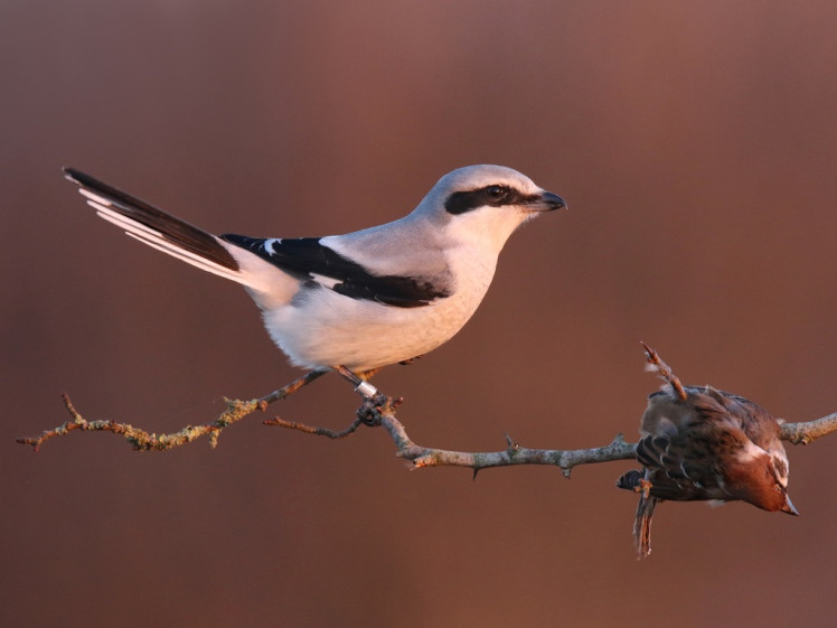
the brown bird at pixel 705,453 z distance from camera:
51.2 centimeters.
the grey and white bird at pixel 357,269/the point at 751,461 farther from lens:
The grey and white bird at pixel 357,269.
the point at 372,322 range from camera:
65.5 centimeters.
